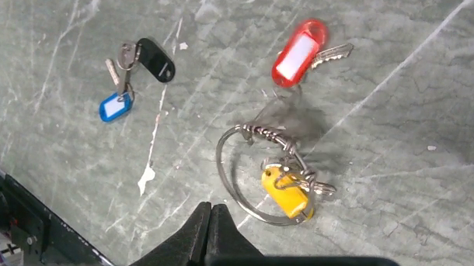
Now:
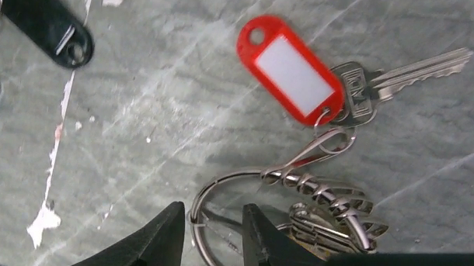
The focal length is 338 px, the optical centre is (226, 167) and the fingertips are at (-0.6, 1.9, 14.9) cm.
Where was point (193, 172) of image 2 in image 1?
[220, 132]
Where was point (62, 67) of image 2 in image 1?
[161, 83]
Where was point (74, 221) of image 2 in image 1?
[162, 173]
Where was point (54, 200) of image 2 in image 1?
[153, 161]
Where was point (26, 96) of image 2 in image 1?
[145, 101]
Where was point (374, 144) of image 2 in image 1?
[311, 100]
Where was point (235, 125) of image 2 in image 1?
[239, 100]
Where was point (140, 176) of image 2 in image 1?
[194, 139]
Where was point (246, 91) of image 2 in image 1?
[243, 81]
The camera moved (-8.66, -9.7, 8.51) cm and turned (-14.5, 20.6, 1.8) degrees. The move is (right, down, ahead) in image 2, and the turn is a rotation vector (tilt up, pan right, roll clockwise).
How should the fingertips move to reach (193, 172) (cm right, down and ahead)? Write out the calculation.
In image 1: (220, 132)
Lens distortion: small
Without the rotation = (220, 132) rotated by (14.5, -20.6, -1.8) degrees = (84, 36)
Parallax in y = 36 − 172 = -136 px
Pixels from centre = 36 − 167 = -131 px
Depth = (focal length × move down − pixels from centre × move ahead) / parallax = (338 × (-9.7) − (-131) × 8.51) / (-136) = (-3278.6 − (-1114.81)) / (-136) = -2163.79 / (-136) = 15.9 cm
Right of the camera = (x − centre x) × depth / focal length = (193 − 226) × 15.9 / 338 = -1.6 cm
Down from the camera = (y − centre y) × depth / focal length = (172 − 167) × 15.9 / 338 = 0.2 cm
Offset = (right, down, depth) − fingertips = (-1.6, 0.2, 15.9) − (-0.6, 1.9, 14.9) = (-1.0, -1.7, 1.0) cm
Would the fingertips close on that exact spot? no
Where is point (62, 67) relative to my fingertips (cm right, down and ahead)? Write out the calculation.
In image 1: (161, 83)
Lens distortion: small
Without the rotation = (161, 83) rotated by (14.5, -20.6, -1.8) degrees = (-4, -36)
Parallax in y = -36 − 67 = -103 px
Pixels from centre = -36 − 167 = -203 px
Depth = (focal length × move down − pixels from centre × move ahead) / parallax = (338 × (-9.7) − (-203) × 8.51) / (-103) = (-3278.6 − (-1727.53)) / (-103) = -1551.07 / (-103) = 15.1 cm
Right of the camera = (x − centre x) × depth / focal length = (62 − 226) × 15.1 / 338 = -7.3 cm
Down from the camera = (y − centre y) × depth / focal length = (67 − 167) × 15.1 / 338 = -4.5 cm
Offset = (right, down, depth) − fingertips = (-7.3, -4.5, 15.1) − (-0.6, 1.9, 14.9) = (-6.7, -6.4, 0.2) cm
Would the fingertips close on that exact spot? no
